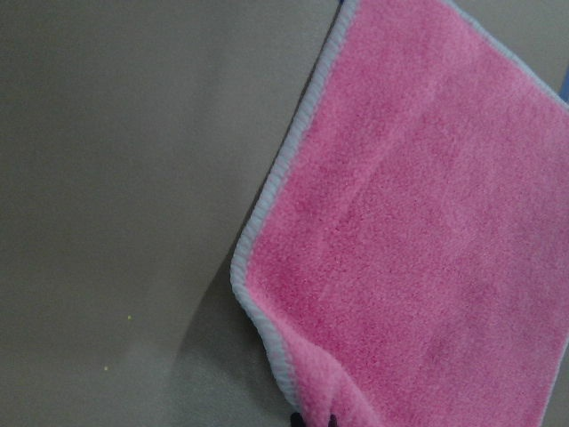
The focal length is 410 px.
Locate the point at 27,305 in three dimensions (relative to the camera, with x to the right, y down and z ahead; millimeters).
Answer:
(-89, 31, 142)

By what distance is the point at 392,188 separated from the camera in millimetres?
201

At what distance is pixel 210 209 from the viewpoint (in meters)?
0.17

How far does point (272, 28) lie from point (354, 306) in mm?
128

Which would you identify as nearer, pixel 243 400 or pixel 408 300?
pixel 243 400

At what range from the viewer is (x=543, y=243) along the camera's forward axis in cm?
25.3

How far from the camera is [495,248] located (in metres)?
0.23

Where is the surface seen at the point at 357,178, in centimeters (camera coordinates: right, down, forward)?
(3.4, -1.7, 19.1)

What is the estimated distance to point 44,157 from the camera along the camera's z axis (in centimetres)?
14.0

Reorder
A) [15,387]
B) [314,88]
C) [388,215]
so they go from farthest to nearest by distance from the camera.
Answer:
[388,215]
[314,88]
[15,387]

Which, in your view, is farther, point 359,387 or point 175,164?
point 359,387

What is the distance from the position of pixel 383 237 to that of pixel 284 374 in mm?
83

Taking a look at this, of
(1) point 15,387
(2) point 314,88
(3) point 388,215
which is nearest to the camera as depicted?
(1) point 15,387

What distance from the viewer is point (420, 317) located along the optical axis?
0.708 ft

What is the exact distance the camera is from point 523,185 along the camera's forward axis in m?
0.24

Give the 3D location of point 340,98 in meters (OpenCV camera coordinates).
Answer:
(0.025, -0.052, 0.184)

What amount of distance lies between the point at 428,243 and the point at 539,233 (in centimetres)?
8.8

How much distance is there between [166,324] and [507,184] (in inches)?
7.72

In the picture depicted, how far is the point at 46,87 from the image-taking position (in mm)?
137

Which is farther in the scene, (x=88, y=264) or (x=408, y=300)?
(x=408, y=300)

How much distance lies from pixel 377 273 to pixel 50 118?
0.15 meters

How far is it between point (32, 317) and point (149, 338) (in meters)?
0.04

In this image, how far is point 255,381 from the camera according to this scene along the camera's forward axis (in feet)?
0.60
